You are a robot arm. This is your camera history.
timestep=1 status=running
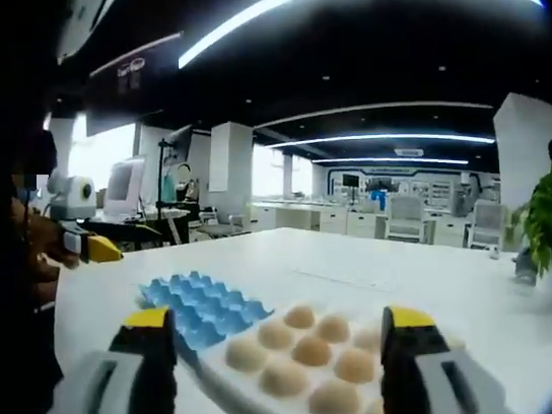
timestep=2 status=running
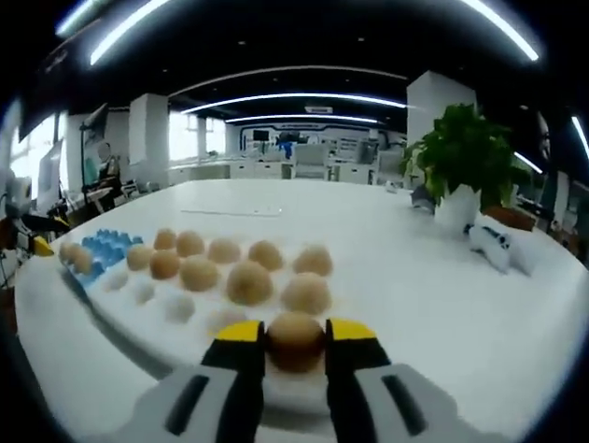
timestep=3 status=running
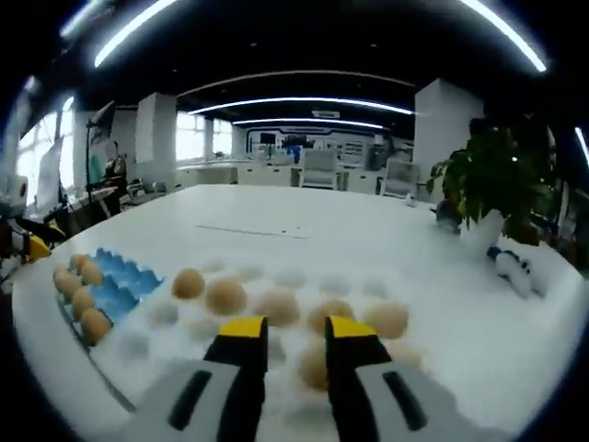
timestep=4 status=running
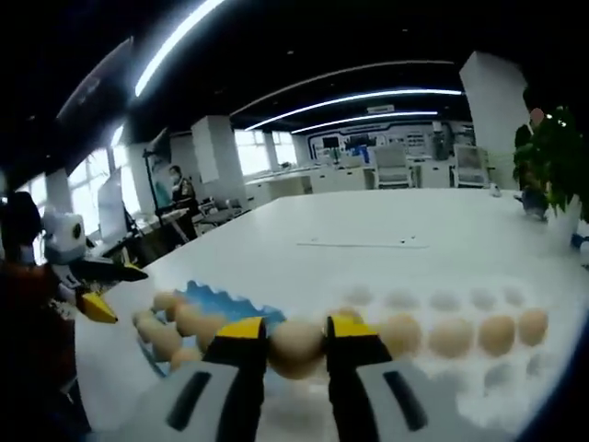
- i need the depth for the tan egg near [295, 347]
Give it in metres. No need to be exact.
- 0.1 meters
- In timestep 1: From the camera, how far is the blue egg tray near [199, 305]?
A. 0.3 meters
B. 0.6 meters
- A
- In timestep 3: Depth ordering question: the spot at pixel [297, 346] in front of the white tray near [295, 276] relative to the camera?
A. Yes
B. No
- A
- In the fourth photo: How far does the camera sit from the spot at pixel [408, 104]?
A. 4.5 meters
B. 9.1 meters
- A
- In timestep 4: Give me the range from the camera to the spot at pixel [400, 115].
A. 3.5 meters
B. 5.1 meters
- B
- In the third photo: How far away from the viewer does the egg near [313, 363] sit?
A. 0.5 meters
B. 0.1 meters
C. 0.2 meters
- B
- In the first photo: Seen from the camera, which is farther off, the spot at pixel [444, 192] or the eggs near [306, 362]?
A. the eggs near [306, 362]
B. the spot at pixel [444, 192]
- B
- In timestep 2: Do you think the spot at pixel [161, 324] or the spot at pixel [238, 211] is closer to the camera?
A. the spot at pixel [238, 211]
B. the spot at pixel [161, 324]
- B
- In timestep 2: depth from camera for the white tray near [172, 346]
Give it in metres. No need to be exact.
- 0.1 meters
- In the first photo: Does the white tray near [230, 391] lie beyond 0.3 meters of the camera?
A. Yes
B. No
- B
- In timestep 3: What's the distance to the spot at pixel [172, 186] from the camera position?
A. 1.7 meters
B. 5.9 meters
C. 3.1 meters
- C
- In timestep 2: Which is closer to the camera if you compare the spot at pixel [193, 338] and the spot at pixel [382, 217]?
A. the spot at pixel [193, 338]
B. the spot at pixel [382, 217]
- A
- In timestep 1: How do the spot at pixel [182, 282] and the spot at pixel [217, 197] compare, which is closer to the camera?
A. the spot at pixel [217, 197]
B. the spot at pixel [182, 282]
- B
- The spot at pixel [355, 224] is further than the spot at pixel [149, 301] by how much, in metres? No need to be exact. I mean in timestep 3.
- 0.4 meters
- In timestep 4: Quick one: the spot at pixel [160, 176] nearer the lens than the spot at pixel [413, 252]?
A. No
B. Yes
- A
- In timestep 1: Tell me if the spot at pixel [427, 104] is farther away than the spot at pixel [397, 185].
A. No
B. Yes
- A
